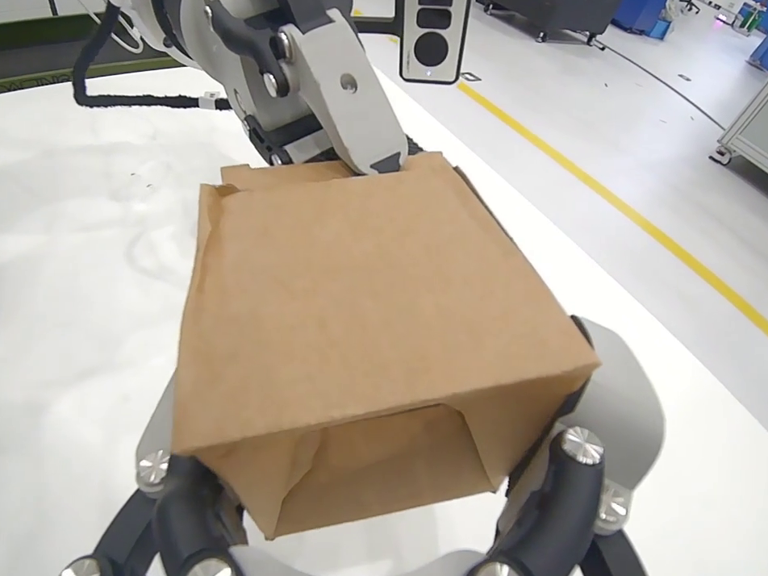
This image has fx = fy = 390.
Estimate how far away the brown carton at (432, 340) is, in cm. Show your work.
Physical size ≈ 8.0 cm
Opposite edges: (179, 357), (577, 331)
Size in pixels = √((577 - 179)² + (357 - 331)²) = 399 px
Depth = focal length · physical size / size in pixels = 390 · 8.0 / 399 = 7.8 cm
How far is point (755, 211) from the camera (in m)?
1.891
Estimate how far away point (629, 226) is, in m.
1.586
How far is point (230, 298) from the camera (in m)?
0.087
